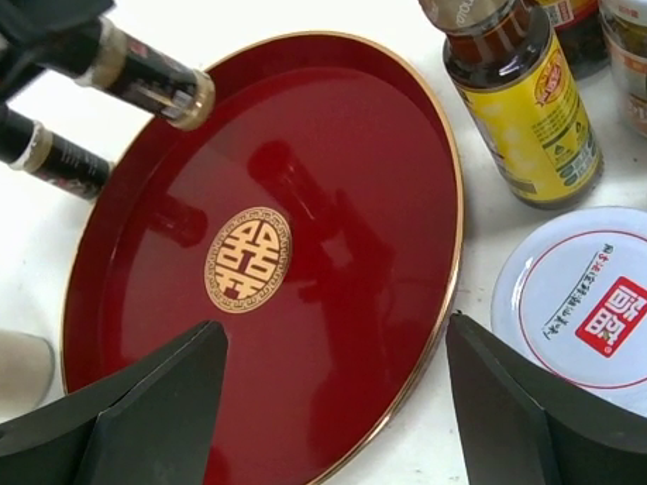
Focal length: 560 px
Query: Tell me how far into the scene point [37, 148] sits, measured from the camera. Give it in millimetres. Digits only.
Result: 407
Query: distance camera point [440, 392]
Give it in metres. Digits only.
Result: 0.258
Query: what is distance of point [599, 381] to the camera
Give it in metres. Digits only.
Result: 0.140
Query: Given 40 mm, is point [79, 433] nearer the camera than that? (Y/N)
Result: N
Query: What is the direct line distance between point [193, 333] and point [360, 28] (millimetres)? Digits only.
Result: 301
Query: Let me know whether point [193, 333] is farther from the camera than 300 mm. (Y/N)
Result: N
